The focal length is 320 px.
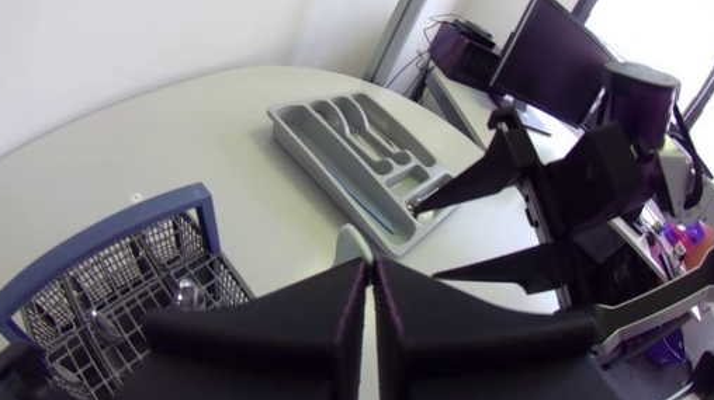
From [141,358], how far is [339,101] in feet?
2.060

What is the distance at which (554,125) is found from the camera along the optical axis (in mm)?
1500

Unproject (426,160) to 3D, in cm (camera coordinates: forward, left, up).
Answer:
(69.3, -15.4, 8.7)

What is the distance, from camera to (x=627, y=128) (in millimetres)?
158

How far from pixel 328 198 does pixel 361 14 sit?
0.836 m

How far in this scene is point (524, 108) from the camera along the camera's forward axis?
1.362 metres

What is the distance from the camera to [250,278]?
404 mm

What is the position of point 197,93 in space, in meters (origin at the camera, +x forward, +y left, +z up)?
(0.613, 0.355, 0.231)

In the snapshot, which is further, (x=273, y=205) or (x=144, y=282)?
(x=273, y=205)

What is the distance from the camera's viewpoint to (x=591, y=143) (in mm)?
142

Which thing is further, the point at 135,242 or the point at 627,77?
the point at 135,242

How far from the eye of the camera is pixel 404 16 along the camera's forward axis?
80.4 centimetres

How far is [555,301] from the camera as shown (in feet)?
1.888

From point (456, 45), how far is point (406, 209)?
3.184 feet

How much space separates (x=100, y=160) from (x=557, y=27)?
143.9 centimetres

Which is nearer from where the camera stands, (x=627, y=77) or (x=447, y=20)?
(x=627, y=77)

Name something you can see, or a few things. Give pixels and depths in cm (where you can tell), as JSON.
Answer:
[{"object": "tray", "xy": [301, 143]}, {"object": "basket", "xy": [117, 284], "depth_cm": 22.4}]

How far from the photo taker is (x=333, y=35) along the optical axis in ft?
3.295
